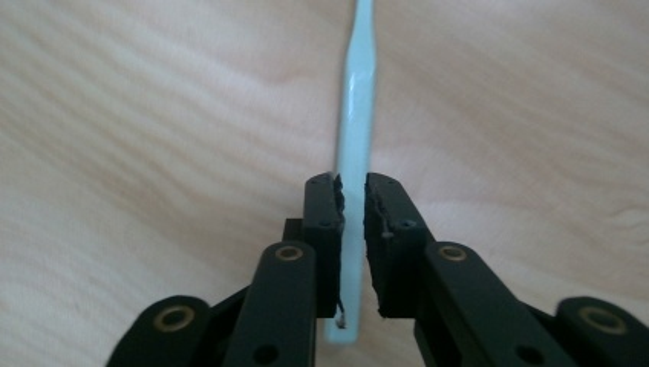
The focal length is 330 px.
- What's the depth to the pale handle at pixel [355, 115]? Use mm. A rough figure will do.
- 126 millimetres.
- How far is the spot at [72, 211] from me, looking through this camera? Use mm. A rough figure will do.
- 118 millimetres.
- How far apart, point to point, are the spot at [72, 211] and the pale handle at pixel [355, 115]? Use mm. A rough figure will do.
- 109 millimetres.
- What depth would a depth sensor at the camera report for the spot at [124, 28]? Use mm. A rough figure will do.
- 124 millimetres.
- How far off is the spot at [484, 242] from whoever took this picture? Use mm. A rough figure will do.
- 133 millimetres.
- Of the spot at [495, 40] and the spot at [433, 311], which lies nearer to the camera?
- The spot at [433, 311].
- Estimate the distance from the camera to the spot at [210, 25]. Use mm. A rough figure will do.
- 128 millimetres.
